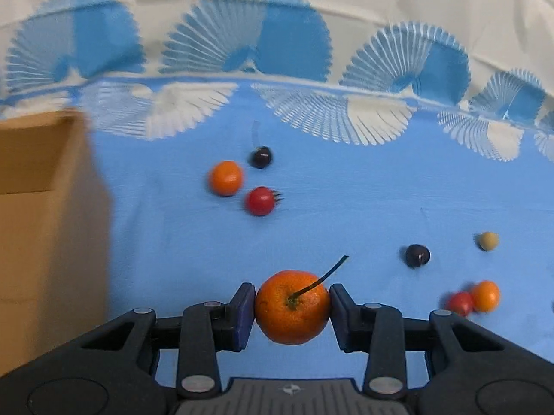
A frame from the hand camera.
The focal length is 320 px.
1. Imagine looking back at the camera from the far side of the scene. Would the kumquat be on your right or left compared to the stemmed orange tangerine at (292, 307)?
left
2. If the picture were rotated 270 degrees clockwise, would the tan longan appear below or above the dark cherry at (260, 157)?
above
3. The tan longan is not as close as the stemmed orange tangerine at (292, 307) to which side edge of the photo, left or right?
left
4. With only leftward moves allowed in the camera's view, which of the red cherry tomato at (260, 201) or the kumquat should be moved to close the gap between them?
the kumquat
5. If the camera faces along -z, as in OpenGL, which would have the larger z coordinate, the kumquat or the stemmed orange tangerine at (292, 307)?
the stemmed orange tangerine
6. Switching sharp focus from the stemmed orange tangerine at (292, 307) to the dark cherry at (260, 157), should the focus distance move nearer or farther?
farther
